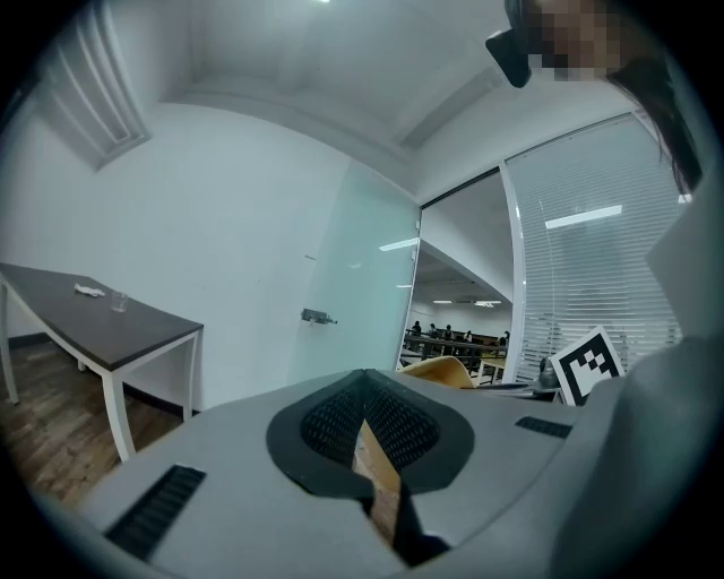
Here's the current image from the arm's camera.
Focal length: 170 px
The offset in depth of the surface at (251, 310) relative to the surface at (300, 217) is -0.19 meters.
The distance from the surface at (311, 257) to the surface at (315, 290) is 0.29 meters.
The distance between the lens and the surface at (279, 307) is 1.21 meters.
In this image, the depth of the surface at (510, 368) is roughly 0.75 meters.
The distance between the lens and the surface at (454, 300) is 5.23 meters.
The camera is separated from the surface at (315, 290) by 1.25 meters.
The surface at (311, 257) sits 1.34 meters from the camera.
